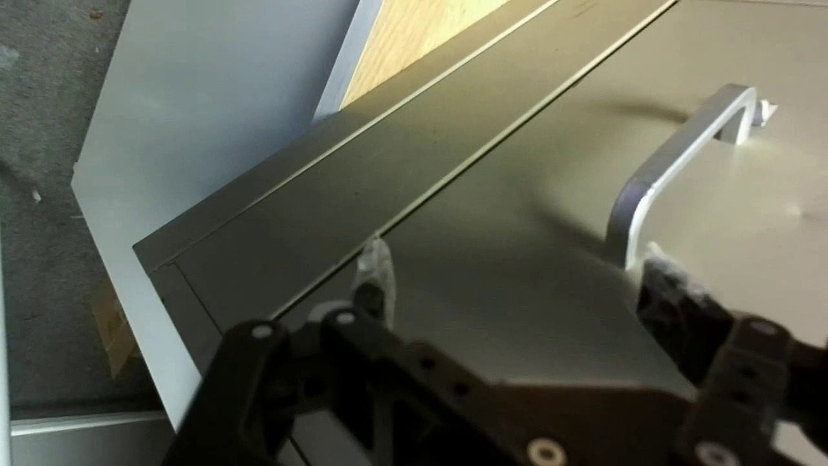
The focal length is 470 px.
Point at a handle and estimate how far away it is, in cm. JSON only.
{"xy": [679, 152], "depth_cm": 16.8}
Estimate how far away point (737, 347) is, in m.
0.10
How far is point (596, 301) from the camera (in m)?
0.17
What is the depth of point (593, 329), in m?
0.17
